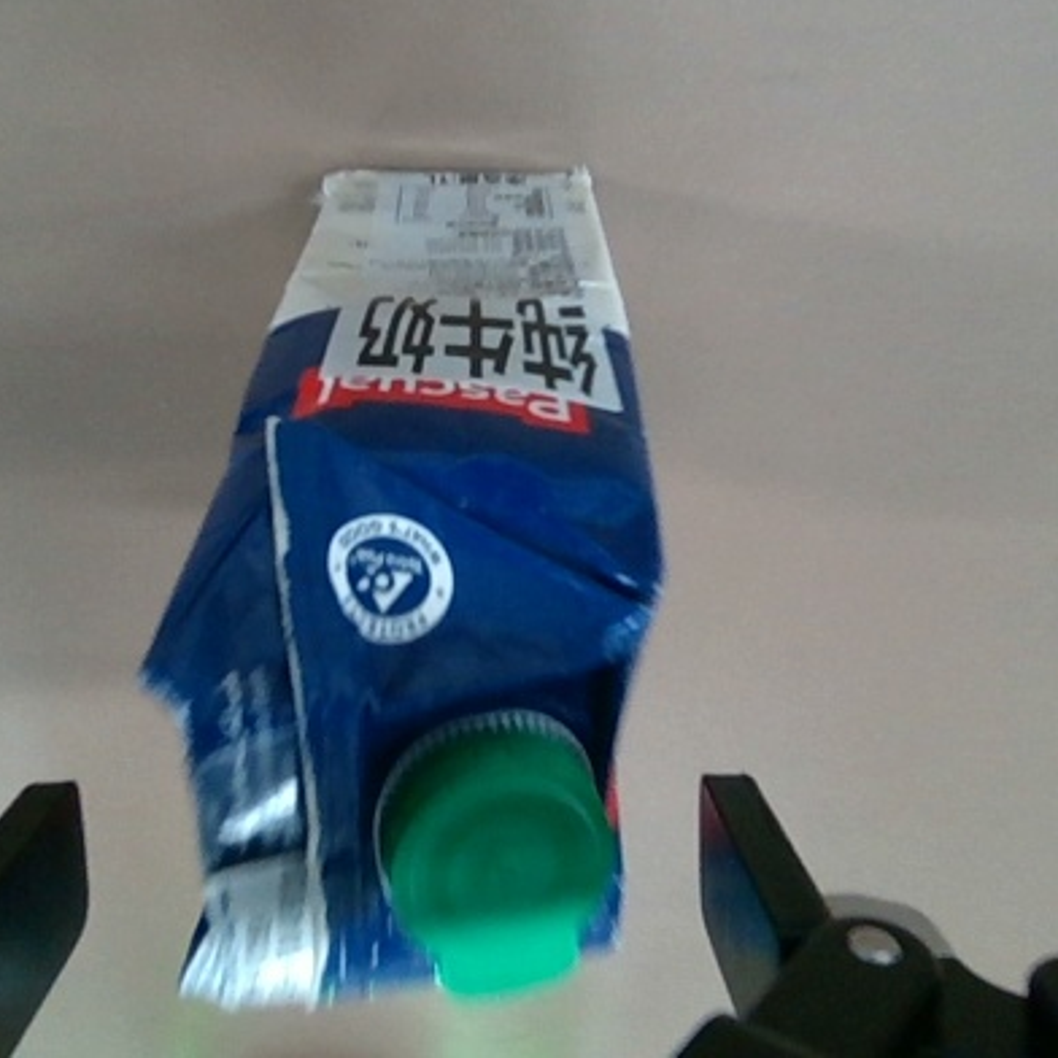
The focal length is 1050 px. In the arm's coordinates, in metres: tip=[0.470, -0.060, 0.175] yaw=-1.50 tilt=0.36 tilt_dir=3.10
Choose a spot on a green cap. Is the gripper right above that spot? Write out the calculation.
Green cap: at (495, 829)
Spot straight below the gripper: (394, 794)
Gap right in the picture: about 0.015 m
Gap up in the picture: about 0.027 m, ignoring height (the point only appears below the landing spot because of the viewpoint)
Picture right, in the arm's axes = (cos(yaw), sin(yaw)) = (cos(-1.50), sin(-1.50)) = (0.071, -0.997)
Picture up, in the arm's axes = (-sin(yaw), cos(yaw)) = (0.997, 0.071)
Move = gap right * picture right + gap up * picture up = 0.015 * (0.071, -0.997) + 0.027 * (0.997, 0.071) = (0.028, -0.013) m
New position = tip + move = (0.470, -0.060) + (0.028, -0.013) = (0.498, -0.073) m
Distance to move = sqrt(0.028^2 + (-0.013)^2) = 0.031 m
Lined up (within 0.02 m)? 0.031 >= 0.02, so no
